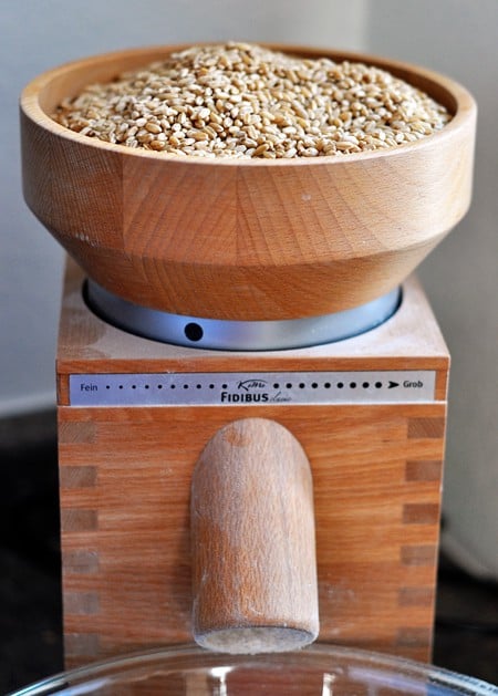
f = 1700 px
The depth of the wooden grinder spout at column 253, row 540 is 706 mm.
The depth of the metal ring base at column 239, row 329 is 730 mm.
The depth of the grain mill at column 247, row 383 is 734 mm.
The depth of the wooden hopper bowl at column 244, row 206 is 671 mm.
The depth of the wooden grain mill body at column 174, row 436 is 742 mm.
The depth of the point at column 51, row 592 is 951 mm.
